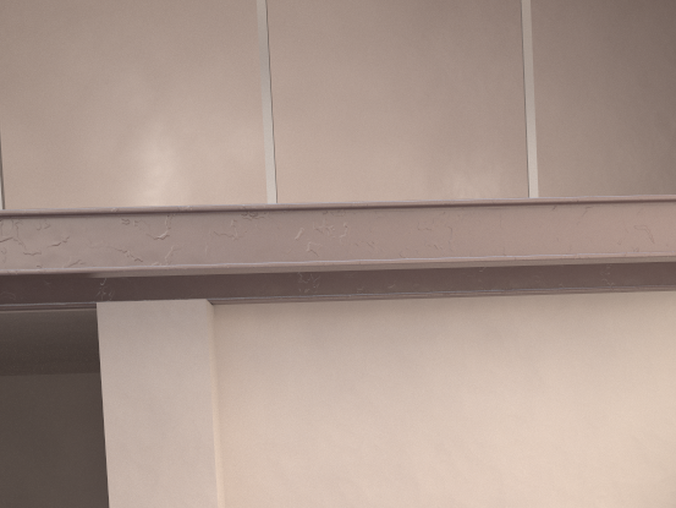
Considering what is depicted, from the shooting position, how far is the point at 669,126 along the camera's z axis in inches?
254

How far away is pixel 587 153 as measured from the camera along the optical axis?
6.43 metres

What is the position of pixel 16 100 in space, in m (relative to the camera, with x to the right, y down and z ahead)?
(-1.69, -0.76, 6.60)

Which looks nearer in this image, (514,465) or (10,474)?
(514,465)

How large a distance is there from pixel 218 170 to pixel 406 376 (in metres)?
2.43

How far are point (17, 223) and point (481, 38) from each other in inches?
136

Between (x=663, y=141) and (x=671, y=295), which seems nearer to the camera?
(x=671, y=295)

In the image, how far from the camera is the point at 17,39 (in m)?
6.66

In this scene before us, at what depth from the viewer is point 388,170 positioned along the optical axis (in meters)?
6.46

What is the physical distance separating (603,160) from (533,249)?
2813 mm

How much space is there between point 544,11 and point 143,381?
3482 mm

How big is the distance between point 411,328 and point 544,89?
2.52 m

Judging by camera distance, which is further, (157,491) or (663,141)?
(663,141)

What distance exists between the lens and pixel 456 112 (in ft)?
21.3

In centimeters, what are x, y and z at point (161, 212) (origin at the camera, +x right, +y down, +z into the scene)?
(-56, -12, 383)

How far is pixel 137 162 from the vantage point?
21.4ft

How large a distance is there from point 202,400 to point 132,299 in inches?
20.5

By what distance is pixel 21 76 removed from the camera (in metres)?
6.62

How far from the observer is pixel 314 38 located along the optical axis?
6606 millimetres

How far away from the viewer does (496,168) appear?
21.1 feet

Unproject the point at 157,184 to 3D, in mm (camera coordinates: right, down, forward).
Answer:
(-967, -344, 6489)
